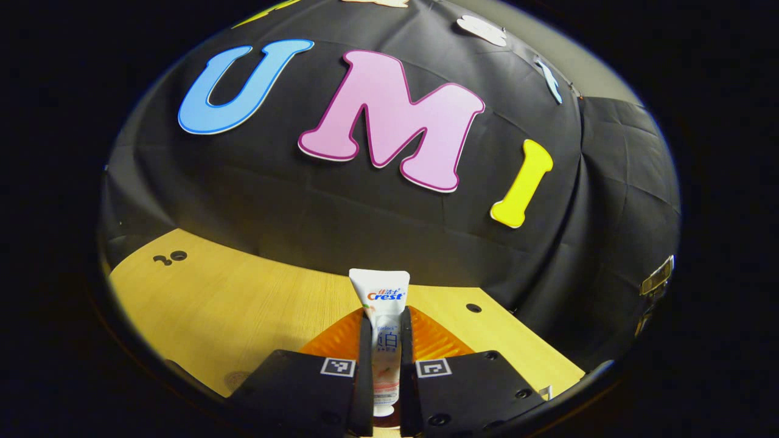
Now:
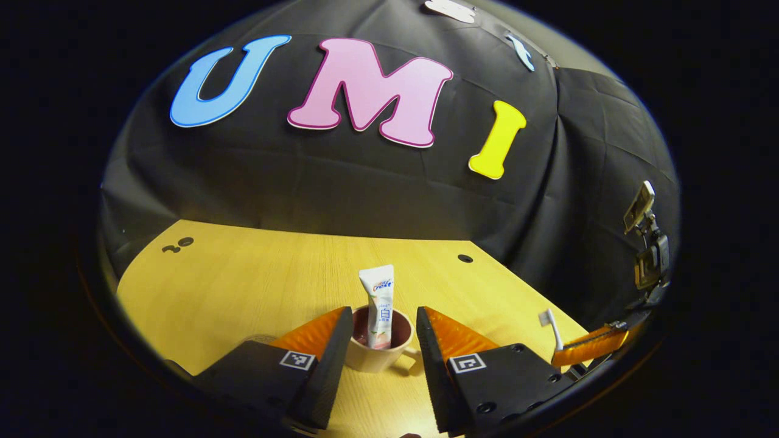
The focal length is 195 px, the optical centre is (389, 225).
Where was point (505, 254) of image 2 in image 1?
[512, 301]
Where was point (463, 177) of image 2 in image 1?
[483, 225]
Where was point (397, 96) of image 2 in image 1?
[423, 129]
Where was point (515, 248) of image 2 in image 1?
[524, 296]
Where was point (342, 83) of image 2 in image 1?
[364, 106]
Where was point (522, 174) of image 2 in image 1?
[541, 221]
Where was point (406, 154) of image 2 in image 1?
[427, 198]
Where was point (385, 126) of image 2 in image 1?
[407, 164]
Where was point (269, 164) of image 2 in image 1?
[274, 191]
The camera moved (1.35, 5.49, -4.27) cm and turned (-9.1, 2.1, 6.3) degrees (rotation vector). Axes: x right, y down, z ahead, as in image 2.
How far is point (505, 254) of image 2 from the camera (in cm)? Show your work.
Same point in image 1: (512, 301)
Lens distortion: too large to triangulate
Depth ≈ 76.8 cm
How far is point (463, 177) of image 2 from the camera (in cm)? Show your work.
Same point in image 1: (483, 225)
Lens distortion: too large to triangulate
Depth ≈ 55.3 cm
